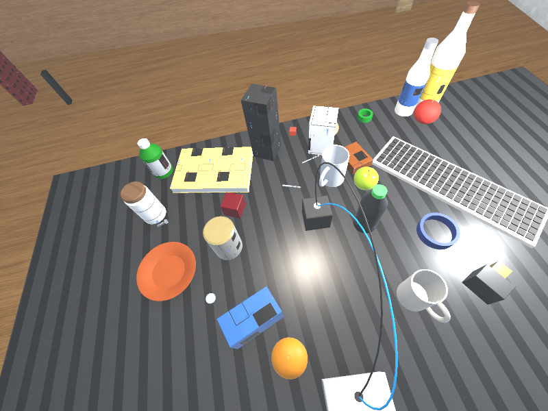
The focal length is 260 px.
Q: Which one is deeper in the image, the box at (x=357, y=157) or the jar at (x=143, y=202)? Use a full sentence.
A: Of the jar at (x=143, y=202) and the box at (x=357, y=157), the more remote from the camera is the box.
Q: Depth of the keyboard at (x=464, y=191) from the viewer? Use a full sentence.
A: Measured from the camera, the keyboard at (x=464, y=191) is 70.7 cm away.
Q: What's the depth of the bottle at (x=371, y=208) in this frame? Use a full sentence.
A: From where the picture was taken, the bottle at (x=371, y=208) is about 59.2 cm away.
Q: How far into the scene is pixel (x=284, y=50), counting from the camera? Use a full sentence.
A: The range from the camera to pixel (x=284, y=50) is 255.6 cm.
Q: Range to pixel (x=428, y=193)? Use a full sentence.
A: Pixel (x=428, y=193) appears at a camera distance of 72.9 cm.
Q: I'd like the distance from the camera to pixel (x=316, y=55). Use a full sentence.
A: The estimated depth of pixel (x=316, y=55) from the camera is 246.3 cm.
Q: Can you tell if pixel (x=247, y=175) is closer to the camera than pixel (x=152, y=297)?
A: no
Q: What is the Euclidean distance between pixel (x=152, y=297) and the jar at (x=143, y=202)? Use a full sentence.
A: The distance from pixel (x=152, y=297) to the jar at (x=143, y=202) is 23.7 cm.
